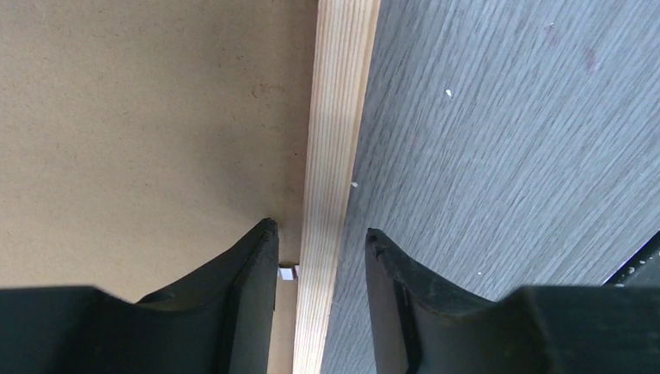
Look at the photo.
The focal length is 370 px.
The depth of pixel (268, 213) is 15 centimetres.
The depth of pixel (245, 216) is 15 centimetres.
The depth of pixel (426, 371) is 6 centimetres.
